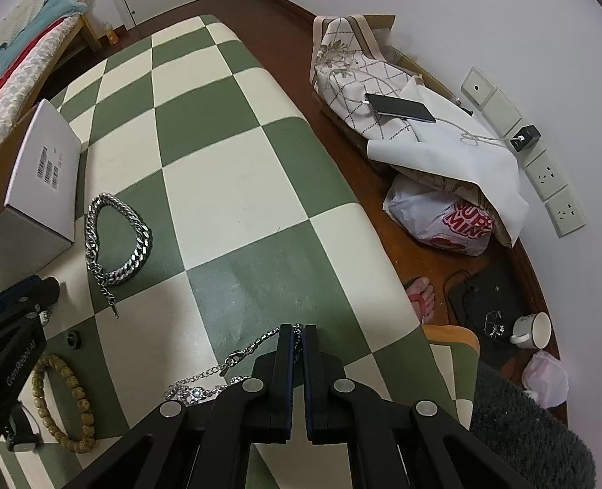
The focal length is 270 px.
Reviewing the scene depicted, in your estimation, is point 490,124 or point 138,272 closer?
point 138,272

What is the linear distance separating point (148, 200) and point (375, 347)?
0.167 metres

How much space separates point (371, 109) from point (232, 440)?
598 mm

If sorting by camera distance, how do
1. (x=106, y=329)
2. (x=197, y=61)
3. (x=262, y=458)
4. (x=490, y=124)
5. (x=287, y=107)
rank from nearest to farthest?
1. (x=262, y=458)
2. (x=106, y=329)
3. (x=287, y=107)
4. (x=197, y=61)
5. (x=490, y=124)

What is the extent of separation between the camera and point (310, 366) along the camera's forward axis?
82mm

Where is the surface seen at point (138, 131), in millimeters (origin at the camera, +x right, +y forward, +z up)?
(-136, 180, 99)

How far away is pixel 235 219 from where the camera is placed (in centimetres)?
15.1

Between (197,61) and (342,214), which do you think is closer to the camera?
(342,214)

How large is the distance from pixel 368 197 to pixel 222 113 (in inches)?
20.81

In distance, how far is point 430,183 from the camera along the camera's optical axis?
1.567 ft

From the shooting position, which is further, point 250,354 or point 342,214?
point 342,214

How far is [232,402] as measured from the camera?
62 millimetres

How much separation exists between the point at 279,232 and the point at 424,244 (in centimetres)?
55.6

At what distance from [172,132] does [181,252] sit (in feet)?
0.334

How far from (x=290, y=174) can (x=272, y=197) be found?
0.064 ft

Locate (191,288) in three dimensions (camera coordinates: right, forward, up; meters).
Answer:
(-0.061, 0.137, -0.023)

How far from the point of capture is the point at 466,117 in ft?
1.566

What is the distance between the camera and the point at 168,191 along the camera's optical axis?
158mm

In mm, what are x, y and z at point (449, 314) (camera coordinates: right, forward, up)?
(354, 544, -160)

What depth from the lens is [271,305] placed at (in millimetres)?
135

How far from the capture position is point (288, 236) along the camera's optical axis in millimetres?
147

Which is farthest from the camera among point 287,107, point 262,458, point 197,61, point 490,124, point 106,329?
point 490,124

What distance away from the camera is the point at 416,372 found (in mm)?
122
